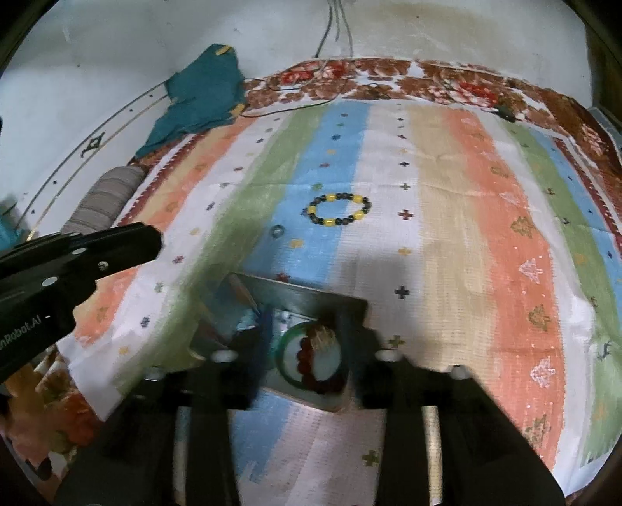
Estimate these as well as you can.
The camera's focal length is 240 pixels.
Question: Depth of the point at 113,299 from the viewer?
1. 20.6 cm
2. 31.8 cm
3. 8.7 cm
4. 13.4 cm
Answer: 2

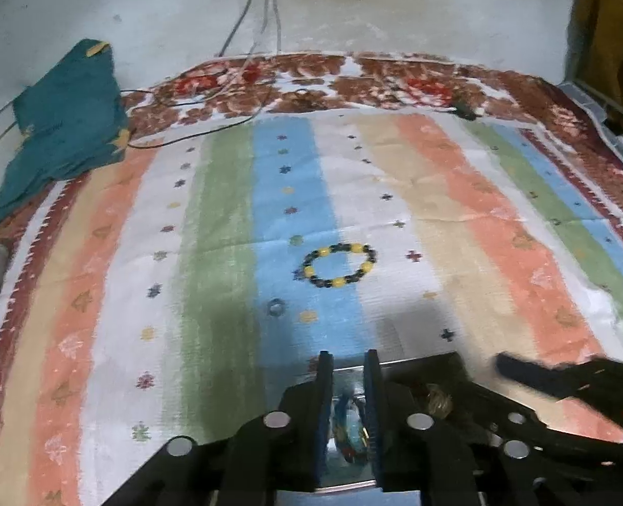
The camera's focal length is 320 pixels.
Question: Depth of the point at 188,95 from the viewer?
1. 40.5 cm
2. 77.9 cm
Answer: 2

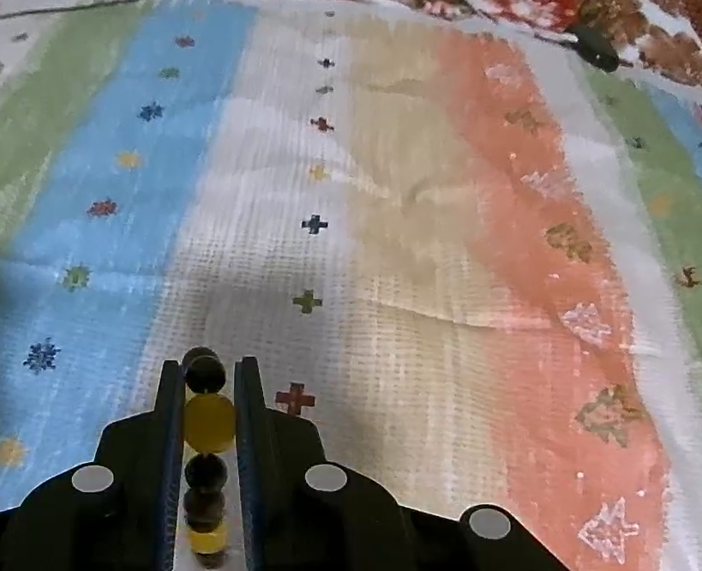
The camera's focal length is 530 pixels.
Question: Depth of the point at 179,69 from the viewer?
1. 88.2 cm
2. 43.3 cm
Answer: 2

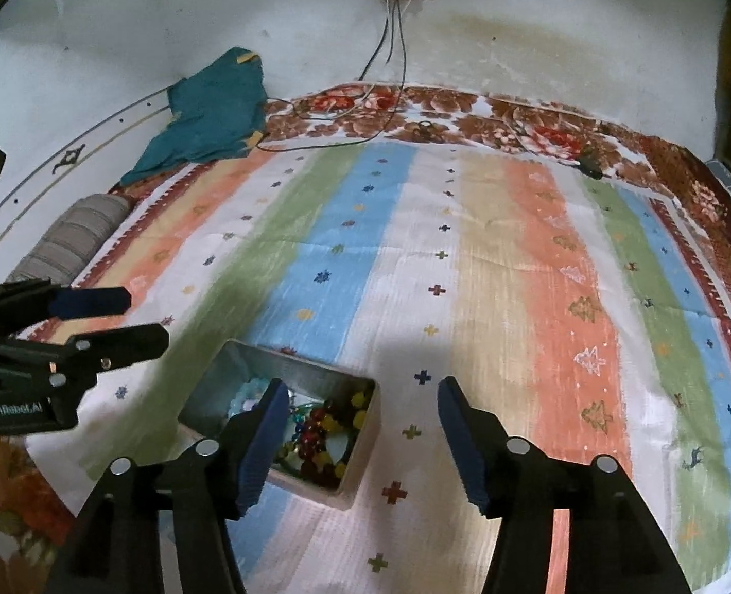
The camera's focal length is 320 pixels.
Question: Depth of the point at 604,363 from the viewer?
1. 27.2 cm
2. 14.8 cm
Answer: 1

